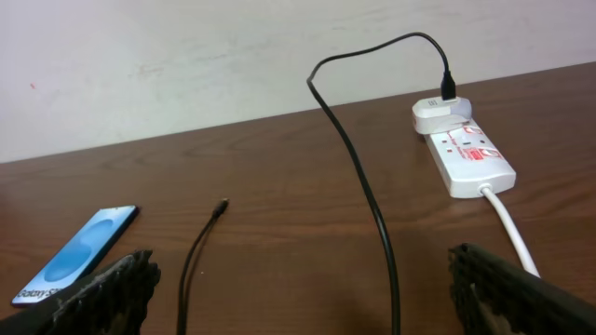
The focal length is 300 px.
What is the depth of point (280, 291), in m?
0.28
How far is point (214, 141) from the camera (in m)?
0.59
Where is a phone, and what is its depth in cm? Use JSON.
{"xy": [79, 256], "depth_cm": 37.6}
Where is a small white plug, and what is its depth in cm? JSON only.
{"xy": [441, 116], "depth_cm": 38.0}
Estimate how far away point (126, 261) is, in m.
0.09
